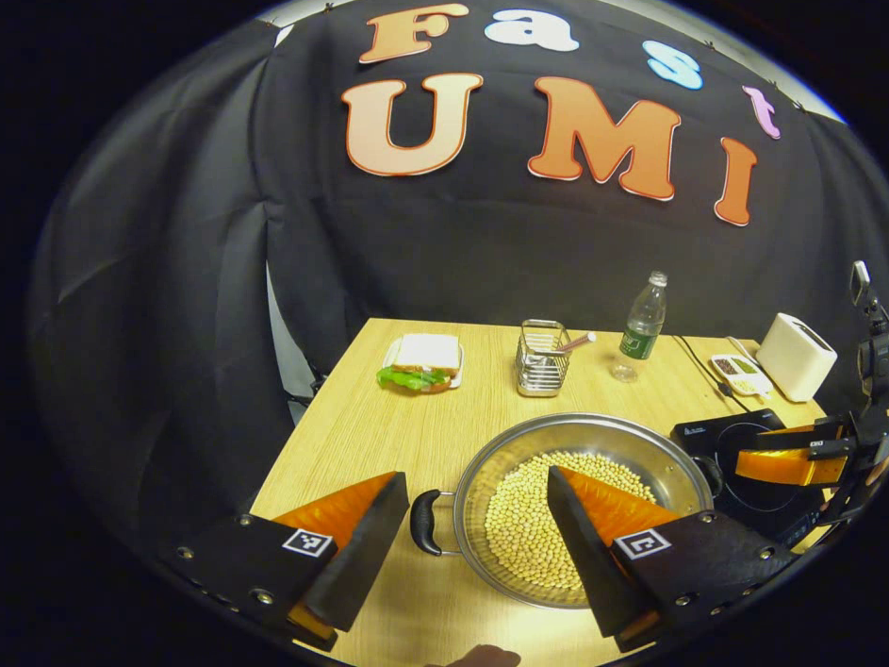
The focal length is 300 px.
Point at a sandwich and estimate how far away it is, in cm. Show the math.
Position in the image: (424, 366)
Opposite edges: (390, 363), (461, 363)
Size in pixels = 461 − 390 = 71 px
True size ≈ 10.7 cm
Distance = focal length × true size / size in pixels = 300 × 10.7 / 71 = 45.2 cm
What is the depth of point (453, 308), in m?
0.776
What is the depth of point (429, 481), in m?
0.306
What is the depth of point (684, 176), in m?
0.472
